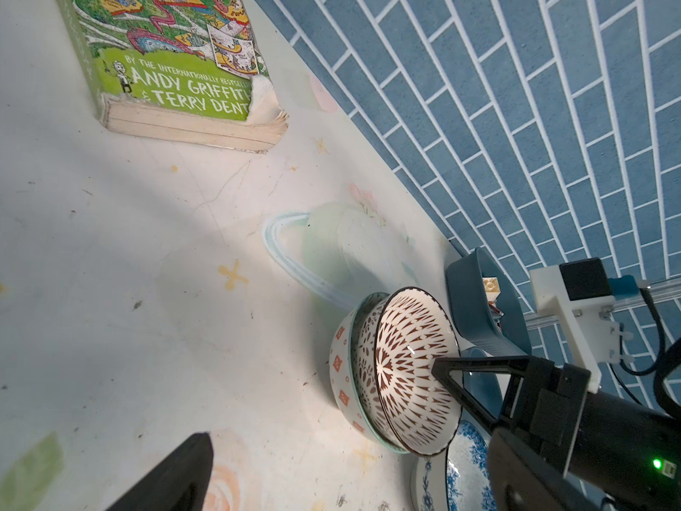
Prompt: Tell me the distance from the camera to the teal-rimmed patterned bowl near (x=341, y=376). Reply in plain English.
Response: Its depth is about 197 millimeters.

Prompt: Which has more distance from the camera: the point at (x=113, y=173) or the point at (x=440, y=51)? Reply in plain English.
Response: the point at (x=440, y=51)

Prompt: For the log: distance between the teal-rimmed patterned bowl near (x=341, y=376) and the point at (x=536, y=133)? Reply in plain English.
Response: Estimated: 493 millimeters.

Prompt: Range to the point at (x=536, y=133)? Reply in plain English.
Response: Somewhere near 466 millimeters.

